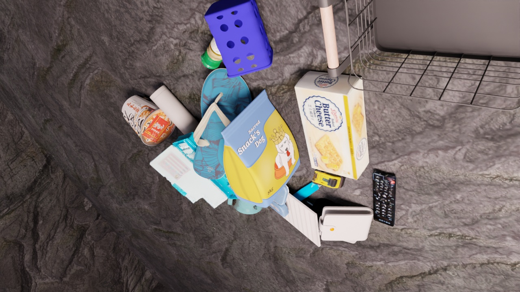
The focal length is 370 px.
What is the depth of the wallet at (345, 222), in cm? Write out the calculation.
Edges: (318, 224), (371, 224)
Physical size ≈ 12.3 cm
Apparent size = 371 − 318 = 53 px
Distance = focal length × physical size / apparent size = 370 × 12.3 / 53 = 85.9 cm
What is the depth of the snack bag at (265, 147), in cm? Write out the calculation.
Edges: (288, 125), (230, 184)
Physical size ≈ 17.7 cm
Apparent size = √((288 − 230)² + (184 − 125)²) = 83 px
Distance = focal length × physical size / apparent size = 370 × 17.7 / 83 = 78.9 cm
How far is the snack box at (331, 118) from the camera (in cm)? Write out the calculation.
Edges: (327, 73), (336, 174)
Physical size ≈ 19.2 cm
Apparent size = √((336 − 327)² + (174 − 73)²) = 101 px
Distance = focal length × physical size / apparent size = 370 × 19.2 / 101 = 70.3 cm
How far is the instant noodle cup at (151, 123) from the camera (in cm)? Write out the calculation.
Edges: (127, 98), (164, 140)
Physical size ≈ 16.1 cm
Apparent size = √((164 − 127)² + (140 − 98)²) = 56 px
Distance = focal length × physical size / apparent size = 370 × 16.1 / 56 = 106.4 cm
